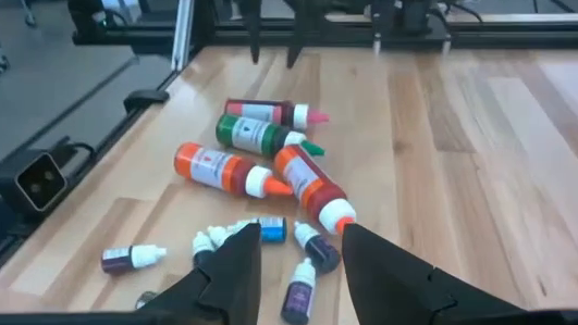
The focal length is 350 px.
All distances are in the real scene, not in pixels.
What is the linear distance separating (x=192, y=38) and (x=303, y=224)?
479mm

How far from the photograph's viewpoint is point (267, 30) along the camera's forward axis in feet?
2.141

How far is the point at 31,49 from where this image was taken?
3224mm

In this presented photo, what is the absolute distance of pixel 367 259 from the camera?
84 mm

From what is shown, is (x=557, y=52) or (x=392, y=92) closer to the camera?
(x=392, y=92)

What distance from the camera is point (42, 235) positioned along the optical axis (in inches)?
11.74

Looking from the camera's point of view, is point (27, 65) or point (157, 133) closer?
point (157, 133)

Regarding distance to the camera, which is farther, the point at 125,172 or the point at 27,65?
the point at 27,65

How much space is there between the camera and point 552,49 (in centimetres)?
57.8

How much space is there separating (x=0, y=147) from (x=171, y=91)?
2082 mm

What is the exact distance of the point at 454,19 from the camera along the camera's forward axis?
2.092 ft

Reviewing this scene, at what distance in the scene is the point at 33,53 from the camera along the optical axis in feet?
10.238

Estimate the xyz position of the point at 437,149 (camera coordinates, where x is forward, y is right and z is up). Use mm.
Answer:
(382, 155, 13)

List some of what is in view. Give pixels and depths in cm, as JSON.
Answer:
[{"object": "tiny droppers", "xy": [303, 294], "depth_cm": 23.2}]

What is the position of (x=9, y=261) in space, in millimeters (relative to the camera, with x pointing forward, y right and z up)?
(276, -232, -82)

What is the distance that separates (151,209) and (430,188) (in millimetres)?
259

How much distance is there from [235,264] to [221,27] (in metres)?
0.657

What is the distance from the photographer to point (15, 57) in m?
3.065
